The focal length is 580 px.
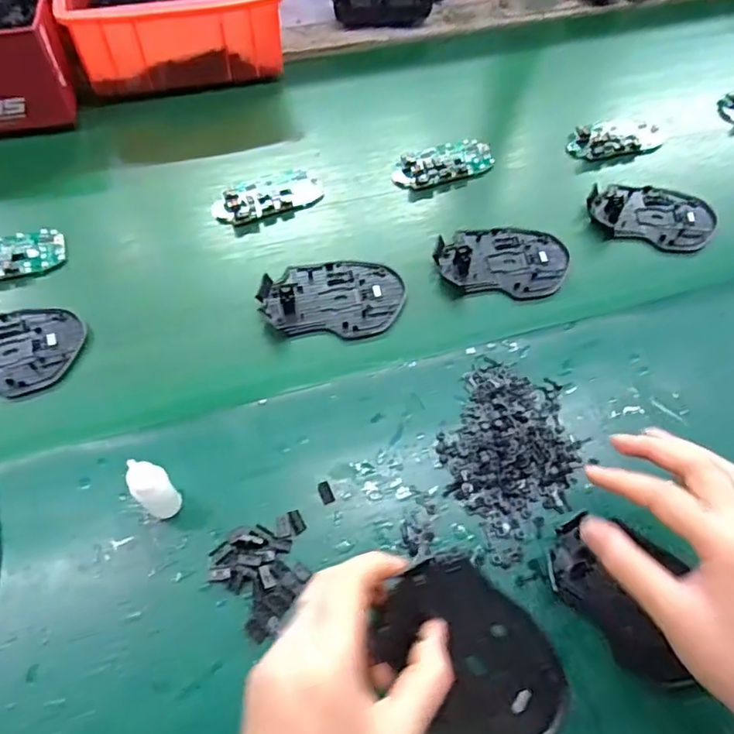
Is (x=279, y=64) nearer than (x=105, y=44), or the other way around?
(x=105, y=44)

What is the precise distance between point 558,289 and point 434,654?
1.037 feet

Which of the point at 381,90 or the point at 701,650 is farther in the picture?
the point at 381,90

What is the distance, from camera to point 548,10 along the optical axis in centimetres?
67.8

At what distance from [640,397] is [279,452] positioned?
0.887ft

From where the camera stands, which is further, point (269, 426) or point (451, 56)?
point (451, 56)

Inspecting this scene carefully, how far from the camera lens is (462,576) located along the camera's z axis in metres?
0.31

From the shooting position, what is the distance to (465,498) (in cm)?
38.7

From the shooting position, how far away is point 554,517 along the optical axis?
1.253 feet

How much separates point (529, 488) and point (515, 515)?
21 mm

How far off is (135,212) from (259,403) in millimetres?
226

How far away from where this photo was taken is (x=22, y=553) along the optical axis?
358 millimetres

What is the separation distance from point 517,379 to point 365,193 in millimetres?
232

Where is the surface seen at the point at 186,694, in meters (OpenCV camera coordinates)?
(-0.103, 0.188, 0.333)

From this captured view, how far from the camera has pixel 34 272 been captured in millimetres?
476

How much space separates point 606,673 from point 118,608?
293 millimetres

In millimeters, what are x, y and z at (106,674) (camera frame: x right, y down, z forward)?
(-149, 176, 331)

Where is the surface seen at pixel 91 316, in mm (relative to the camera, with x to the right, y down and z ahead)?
(-214, -40, 451)

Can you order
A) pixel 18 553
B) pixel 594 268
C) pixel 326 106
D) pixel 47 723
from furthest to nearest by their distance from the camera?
pixel 326 106 > pixel 594 268 > pixel 18 553 > pixel 47 723

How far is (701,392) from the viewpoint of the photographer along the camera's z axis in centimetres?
43.7

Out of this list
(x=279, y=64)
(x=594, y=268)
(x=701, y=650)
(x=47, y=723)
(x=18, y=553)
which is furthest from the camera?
(x=279, y=64)

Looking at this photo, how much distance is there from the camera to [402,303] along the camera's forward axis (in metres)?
0.47

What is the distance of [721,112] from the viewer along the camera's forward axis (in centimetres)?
61.6
